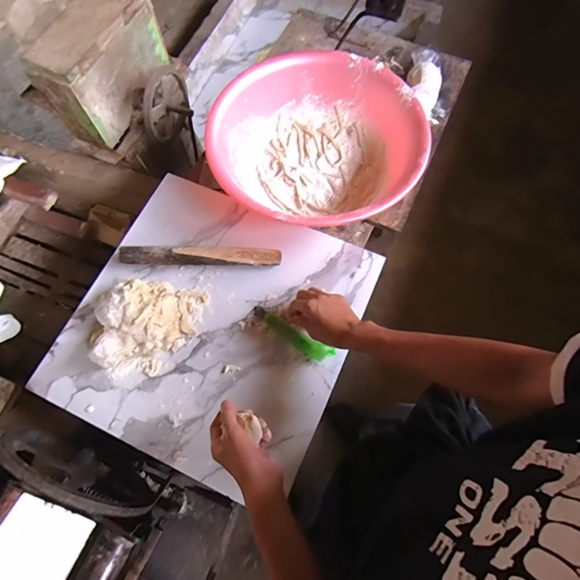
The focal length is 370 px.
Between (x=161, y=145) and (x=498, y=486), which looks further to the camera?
(x=161, y=145)

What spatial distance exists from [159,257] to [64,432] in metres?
0.584

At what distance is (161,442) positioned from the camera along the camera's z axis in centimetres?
62.0

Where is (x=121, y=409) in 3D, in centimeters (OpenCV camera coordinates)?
(-28.8, 20.4, 64.1)

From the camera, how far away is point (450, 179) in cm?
177.2

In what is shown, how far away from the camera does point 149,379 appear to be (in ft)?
2.153

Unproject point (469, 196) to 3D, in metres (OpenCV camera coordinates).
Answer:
(0.834, -0.438, 1.745)

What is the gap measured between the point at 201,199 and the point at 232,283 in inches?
8.03

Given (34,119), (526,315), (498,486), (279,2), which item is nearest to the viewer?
(498,486)

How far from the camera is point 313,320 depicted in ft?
1.987

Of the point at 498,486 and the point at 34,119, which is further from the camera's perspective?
the point at 34,119

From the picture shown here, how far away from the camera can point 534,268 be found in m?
1.835

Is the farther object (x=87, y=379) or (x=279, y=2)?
(x=279, y=2)

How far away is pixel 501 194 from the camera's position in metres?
1.719

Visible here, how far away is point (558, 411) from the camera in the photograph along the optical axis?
33.2 centimetres

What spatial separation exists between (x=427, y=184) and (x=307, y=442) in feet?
4.831

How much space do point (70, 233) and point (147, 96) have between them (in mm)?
474

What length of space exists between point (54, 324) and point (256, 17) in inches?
83.23

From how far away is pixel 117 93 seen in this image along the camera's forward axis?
0.993 m

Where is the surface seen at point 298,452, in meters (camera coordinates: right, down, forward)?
(0.014, 0.261, 0.603)

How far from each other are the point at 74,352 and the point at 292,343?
0.394 m

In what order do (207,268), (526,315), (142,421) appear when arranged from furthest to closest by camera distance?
1. (526,315)
2. (207,268)
3. (142,421)

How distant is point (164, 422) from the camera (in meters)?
0.631
